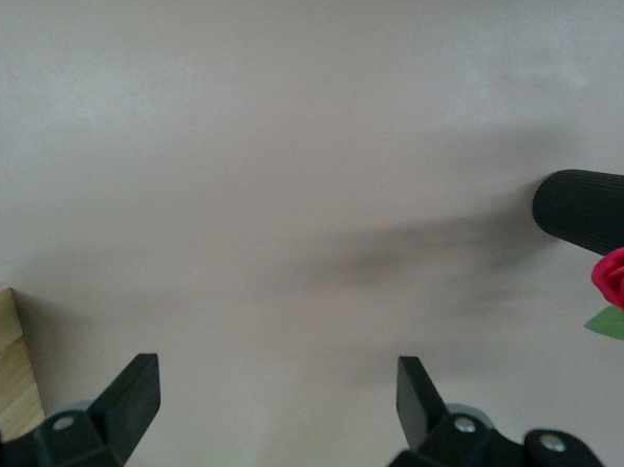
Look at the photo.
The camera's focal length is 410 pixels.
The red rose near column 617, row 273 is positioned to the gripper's right.
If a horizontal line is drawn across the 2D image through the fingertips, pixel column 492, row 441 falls below it.
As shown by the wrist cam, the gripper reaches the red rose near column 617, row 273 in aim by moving up.
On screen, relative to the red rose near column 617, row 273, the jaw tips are lower.
